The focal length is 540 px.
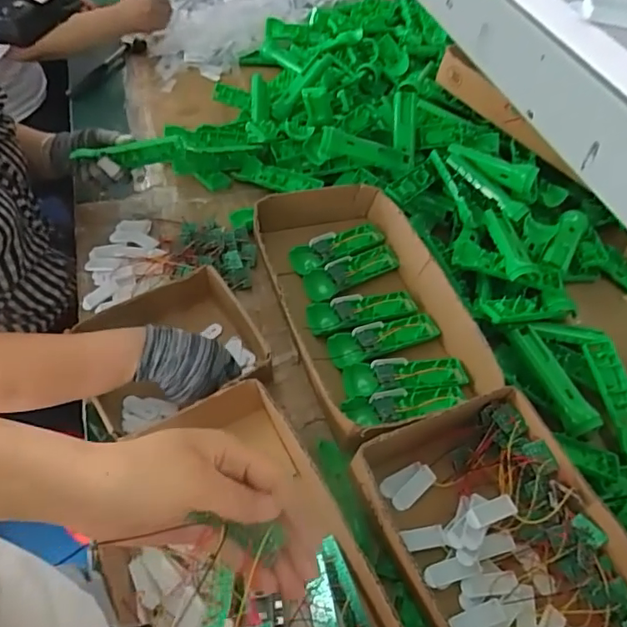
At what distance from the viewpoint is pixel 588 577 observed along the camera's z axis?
0.55 meters

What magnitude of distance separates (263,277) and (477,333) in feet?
1.10

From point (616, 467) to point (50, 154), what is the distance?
93.9 cm

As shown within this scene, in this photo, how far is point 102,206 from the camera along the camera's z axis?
0.96m

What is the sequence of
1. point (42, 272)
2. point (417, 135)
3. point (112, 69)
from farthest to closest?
point (112, 69) > point (417, 135) > point (42, 272)

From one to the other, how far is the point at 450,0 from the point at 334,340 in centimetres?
45.9

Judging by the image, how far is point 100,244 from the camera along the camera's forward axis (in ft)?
2.91

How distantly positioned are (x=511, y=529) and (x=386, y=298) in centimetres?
35.1

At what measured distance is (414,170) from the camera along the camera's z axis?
3.148 ft

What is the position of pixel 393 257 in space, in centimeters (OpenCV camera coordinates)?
(12.9, -9.1, 87.3)

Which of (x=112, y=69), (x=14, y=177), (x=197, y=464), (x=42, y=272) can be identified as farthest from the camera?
(x=112, y=69)

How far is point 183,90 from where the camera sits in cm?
120.6

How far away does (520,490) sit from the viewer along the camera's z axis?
60.2 centimetres

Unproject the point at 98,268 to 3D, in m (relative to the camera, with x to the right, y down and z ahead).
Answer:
(-0.335, -0.071, 0.840)

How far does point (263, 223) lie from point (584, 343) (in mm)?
520

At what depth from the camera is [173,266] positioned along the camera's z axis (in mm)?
833

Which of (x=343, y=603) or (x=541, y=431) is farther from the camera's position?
(x=541, y=431)

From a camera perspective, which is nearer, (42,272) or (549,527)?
(549,527)

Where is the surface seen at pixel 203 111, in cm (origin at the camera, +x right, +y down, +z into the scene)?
(-23.4, -43.1, 114.8)

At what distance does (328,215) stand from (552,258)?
37.2 cm

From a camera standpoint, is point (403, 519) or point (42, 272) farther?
point (42, 272)

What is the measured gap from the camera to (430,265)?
80.8cm

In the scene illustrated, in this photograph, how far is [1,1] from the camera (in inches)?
20.54
